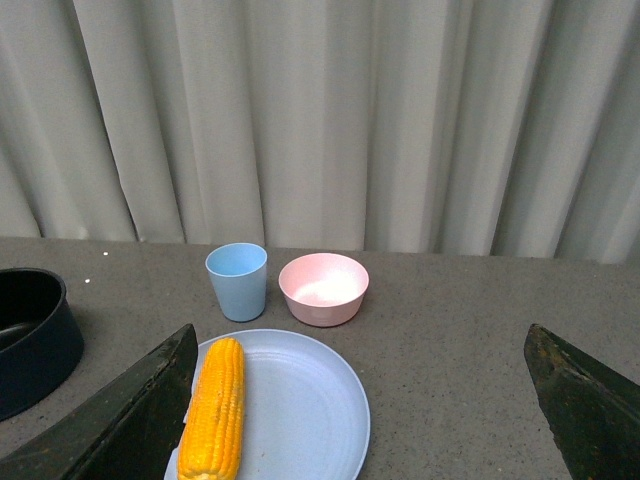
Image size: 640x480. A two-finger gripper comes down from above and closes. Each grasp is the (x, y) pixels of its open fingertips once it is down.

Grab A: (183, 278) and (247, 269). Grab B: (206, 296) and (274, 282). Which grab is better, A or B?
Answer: B

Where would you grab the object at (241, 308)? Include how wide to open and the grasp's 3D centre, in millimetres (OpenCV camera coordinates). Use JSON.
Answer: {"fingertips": [[206, 295], [274, 285]], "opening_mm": 85, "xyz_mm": [-100, 57, 501]}

